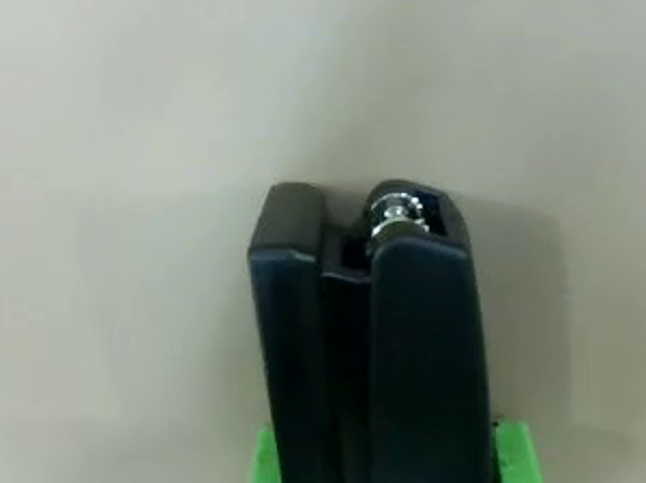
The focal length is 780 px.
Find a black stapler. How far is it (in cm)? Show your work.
Pixel: (376, 464)
Endpoints: (280, 463), (490, 432)
Apparent size = sqrt((490 - 280)^2 + (463 - 432)^2) = 212 px
True size: about 3.4 cm
Depth = focal length * true size / apparent size = 780 * 3.4 / 212 = 12.5 cm
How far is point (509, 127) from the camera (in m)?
0.130
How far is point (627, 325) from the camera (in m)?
0.143
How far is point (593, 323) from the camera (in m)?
0.144
